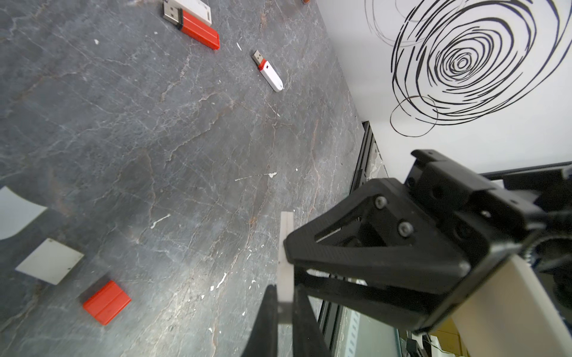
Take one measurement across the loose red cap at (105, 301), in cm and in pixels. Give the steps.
Physical span ≈ 1.7 cm
Opposite edges: (96, 292), (117, 313)
Span in the image = √((117 − 96)² + (313 − 292)²) = 30 px
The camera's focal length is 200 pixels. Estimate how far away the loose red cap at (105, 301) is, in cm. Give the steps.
Depth = focal length × physical span / span in the image = 200 × 1.7 / 30 = 11.3 cm
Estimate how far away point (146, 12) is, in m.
0.165
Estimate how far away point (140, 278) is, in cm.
13.6
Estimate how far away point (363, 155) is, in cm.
54.9
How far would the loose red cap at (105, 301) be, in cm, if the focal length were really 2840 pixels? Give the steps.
Depth = focal length × physical span / span in the image = 2840 × 1.7 / 30 = 160.9 cm
